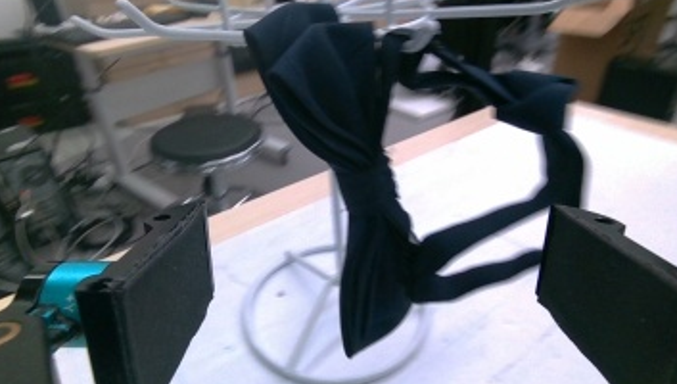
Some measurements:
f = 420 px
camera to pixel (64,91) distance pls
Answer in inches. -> Estimated at 90.5 in.
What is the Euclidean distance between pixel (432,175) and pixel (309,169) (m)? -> Roughly 1.478 m.
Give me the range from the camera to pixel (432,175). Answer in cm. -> Depth: 47.5 cm.
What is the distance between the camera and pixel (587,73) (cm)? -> Roughly 207.0 cm from the viewpoint.
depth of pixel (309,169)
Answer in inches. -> Estimated at 76.0 in.
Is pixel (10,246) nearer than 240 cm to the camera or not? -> yes
